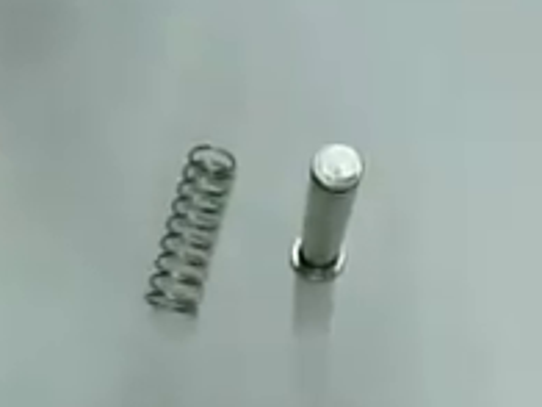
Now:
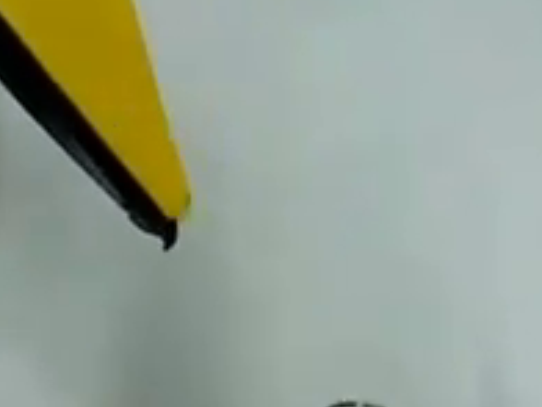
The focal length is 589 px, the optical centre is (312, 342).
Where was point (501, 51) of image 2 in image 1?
out of view
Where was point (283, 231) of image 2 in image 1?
[198, 60]
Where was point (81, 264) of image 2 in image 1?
[40, 80]
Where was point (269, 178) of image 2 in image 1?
[195, 22]
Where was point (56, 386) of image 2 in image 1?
[7, 166]
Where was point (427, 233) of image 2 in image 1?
[313, 70]
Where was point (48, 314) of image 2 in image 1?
[9, 115]
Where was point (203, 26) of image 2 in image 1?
out of view
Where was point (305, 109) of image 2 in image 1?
out of view
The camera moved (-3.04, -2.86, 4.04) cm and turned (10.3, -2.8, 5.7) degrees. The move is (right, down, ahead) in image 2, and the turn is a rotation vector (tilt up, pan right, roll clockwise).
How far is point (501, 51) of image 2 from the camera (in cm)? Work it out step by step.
Same point in image 1: out of view, so can't triangulate
Depth by eye ≈ 20.0 cm
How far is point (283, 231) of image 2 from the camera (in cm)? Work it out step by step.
Same point in image 1: (198, 60)
Lens distortion: too large to triangulate
Depth by eye ≈ 16.5 cm
